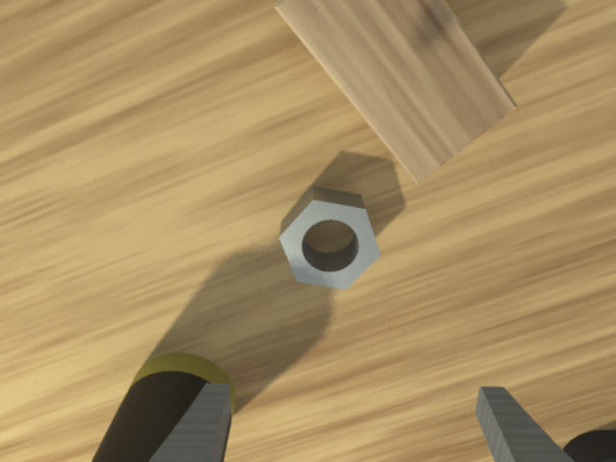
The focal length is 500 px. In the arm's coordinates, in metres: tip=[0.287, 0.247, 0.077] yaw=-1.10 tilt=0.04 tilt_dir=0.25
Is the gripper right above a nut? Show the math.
Nut: pixel (333, 263)
Where the gripper would land: (332, 218)
Offset right in the image ≈ 0.000 m
Offset up in the image ≈ -0.017 m
Image right, in the arm's axes = (cos(yaw), sin(yaw)) = (cos(-1.10), sin(-1.10)) = (0.454, -0.891)
Image up, in the arm's axes = (-sin(yaw), cos(yaw)) = (0.891, 0.454)
Move = offset right × image right + offset up × image up = 0.000 × (0.454, -0.891) + (-0.017) × (0.891, 0.454) = (-0.015, -0.008) m
Target = tip + move = (0.287, 0.247) + (-0.015, -0.008) = (0.272, 0.239) m
Length of the move = √((-0.015)² + (-0.008)²) = 0.017 m
Lined up (within 0.02 m)? 0.017 < 0.02, so yes
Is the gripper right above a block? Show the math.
Block: pixel (404, 73)
Where the gripper would land: (332, 218)
Offset right in the image ≈ 0.022 m
Offset up in the image ≈ 0.067 m
Image right, in the arm's axes = (cos(yaw), sin(yaw)) = (cos(-1.10), sin(-1.10)) = (0.454, -0.891)
Image up, in the arm's axes = (-sin(yaw), cos(yaw)) = (0.891, 0.454)
Move = offset right × image right + offset up × image up = 0.022 × (0.454, -0.891) + 0.067 × (0.891, 0.454) = (0.070, 0.011) m
Target = tip + move = (0.287, 0.247) + (0.070, 0.011) = (0.357, 0.258) m
Length of the move = √(0.070² + 0.011²) = 0.071 m
Lined up (within 0.02 m)? 0.071 ≥ 0.02, so no
